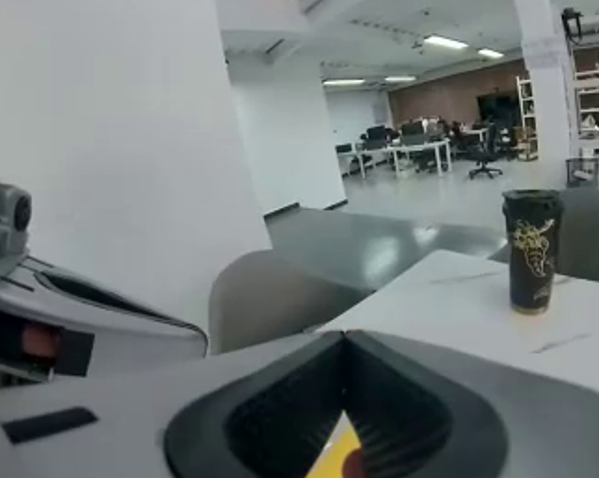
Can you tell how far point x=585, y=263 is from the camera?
~21.1 inches
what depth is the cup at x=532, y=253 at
~12.4 inches
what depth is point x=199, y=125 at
~42.4 inches
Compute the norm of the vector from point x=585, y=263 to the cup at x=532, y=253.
~19.4 inches
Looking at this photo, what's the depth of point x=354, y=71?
~190.0 inches
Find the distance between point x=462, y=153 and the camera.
~198.8 inches
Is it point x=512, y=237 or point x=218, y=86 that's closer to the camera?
point x=512, y=237
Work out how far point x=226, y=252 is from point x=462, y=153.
~221.3 inches
